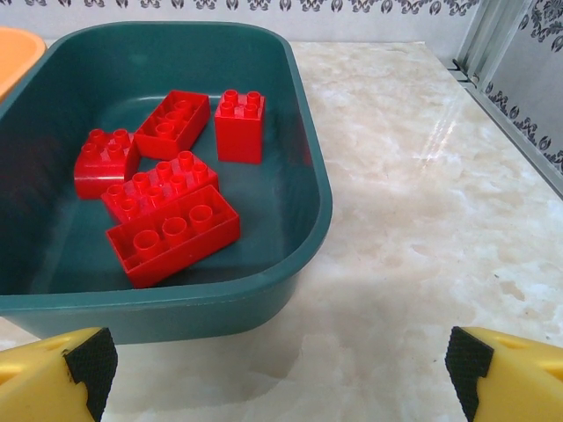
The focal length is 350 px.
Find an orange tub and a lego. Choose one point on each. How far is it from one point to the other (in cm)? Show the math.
Orange tub: pixel (22, 47), depth ≈ 25.0 cm
Lego: pixel (164, 241), depth ≈ 18.4 cm
Difference in the image plane ≈ 18.7 cm
Depth difference = 25.0 − 18.4 = 6.6 cm
Straight-line distance = √(difference in the image plane² + depth difference²) = √(18.7² + 6.6²) = 19.8 cm
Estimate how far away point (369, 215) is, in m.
0.233
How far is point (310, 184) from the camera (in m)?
0.167
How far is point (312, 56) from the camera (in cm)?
39.5
